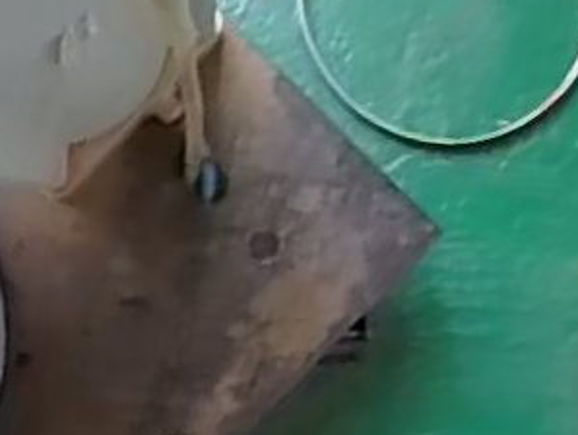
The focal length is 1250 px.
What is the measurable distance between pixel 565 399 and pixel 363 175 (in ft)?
0.876

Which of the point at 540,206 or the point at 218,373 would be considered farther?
the point at 540,206

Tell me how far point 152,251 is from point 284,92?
11.7 cm

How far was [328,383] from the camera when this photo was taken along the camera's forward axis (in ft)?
2.898

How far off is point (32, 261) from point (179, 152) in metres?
0.104

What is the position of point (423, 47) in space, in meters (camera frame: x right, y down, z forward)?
(0.095, -0.120, 0.894)

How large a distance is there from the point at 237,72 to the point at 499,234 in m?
0.271

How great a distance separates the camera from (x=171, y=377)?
709 millimetres

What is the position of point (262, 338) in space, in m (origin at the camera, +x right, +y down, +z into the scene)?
(-0.015, 0.069, 0.710)

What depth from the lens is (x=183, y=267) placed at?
709mm

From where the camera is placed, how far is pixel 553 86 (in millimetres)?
890

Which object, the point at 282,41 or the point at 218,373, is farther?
the point at 282,41

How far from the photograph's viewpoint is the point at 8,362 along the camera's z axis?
69.9cm

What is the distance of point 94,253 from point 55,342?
0.056 metres

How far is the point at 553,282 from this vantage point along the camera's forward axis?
89.1cm

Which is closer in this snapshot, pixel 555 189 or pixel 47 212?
pixel 47 212

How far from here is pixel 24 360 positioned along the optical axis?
2.301ft

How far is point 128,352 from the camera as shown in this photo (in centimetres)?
70.8

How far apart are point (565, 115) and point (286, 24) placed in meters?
0.206

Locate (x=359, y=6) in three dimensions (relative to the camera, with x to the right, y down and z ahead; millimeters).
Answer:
(49, -148, 889)

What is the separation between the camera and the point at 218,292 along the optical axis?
0.710 metres
